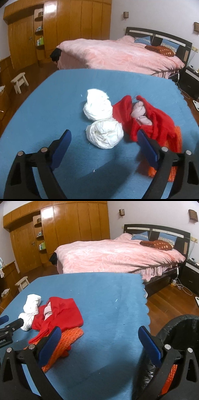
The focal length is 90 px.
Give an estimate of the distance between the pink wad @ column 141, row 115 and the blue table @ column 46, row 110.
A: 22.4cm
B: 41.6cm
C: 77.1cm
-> A
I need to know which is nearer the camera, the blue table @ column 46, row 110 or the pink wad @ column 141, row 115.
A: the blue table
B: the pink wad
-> B
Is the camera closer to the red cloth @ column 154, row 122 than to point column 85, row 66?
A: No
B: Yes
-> B
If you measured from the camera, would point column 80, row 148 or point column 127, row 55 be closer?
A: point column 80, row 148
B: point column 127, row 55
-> A
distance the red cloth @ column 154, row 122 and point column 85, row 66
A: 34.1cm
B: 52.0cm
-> B
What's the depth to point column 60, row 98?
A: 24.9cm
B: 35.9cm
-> A
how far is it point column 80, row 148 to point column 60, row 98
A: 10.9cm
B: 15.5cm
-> B
